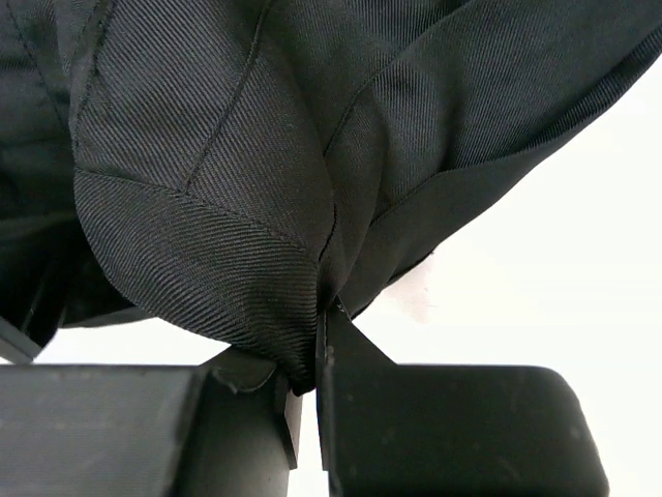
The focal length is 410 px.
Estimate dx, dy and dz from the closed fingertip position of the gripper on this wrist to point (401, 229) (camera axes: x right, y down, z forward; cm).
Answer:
(3.5, -2.7, 1.4)

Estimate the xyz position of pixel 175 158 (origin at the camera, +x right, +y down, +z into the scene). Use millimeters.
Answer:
(-37, -22, 95)

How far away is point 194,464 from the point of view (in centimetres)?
4.0

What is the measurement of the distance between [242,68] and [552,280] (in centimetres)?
17.0

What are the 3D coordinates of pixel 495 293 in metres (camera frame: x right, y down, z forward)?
(0.082, 0.019, 0.202)

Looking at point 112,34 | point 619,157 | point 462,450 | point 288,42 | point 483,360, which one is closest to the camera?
point 462,450

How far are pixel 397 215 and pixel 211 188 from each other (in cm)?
8.4

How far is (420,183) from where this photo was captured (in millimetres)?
156

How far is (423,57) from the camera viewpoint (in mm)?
140

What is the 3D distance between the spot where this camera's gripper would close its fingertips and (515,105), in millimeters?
105

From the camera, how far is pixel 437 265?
0.20 m

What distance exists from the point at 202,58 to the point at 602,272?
0.19 metres

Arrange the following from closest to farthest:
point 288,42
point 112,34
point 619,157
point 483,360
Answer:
point 112,34 → point 288,42 → point 619,157 → point 483,360

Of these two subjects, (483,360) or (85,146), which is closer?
(85,146)

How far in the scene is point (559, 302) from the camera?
19.8cm

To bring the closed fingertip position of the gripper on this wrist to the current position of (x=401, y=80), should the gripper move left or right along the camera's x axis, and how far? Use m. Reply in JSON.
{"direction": "right", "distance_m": 0.031}

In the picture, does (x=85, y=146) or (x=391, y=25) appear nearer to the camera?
(x=85, y=146)

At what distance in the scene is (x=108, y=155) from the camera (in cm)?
9.5

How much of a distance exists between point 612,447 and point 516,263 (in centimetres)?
12.7

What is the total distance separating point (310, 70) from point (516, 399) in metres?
0.12

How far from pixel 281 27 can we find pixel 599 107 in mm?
124

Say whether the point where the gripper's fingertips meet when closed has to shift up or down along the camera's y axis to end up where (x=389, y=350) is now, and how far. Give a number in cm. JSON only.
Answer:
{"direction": "down", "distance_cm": 3.7}

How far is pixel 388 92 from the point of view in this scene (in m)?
0.14

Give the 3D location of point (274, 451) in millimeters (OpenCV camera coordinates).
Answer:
(-10, 36, 73)

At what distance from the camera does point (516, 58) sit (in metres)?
0.14

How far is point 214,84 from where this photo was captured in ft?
0.32
